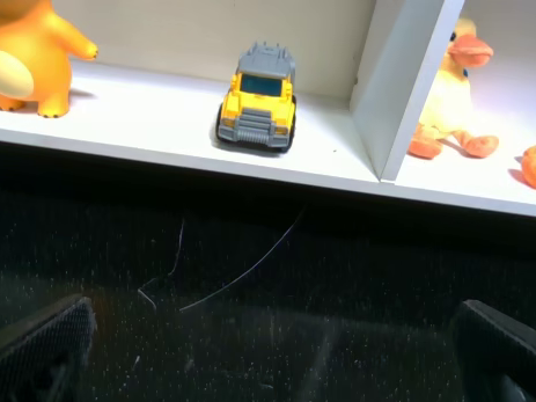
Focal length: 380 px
### If the yellow toy truck were slid straight toward the yellow duck plush, would it move right or left across the image?
Right.

### If the yellow toy truck is pushed straight away from the yellow duck plush, which way does the yellow toy truck slide in the image, left or right?
Left.

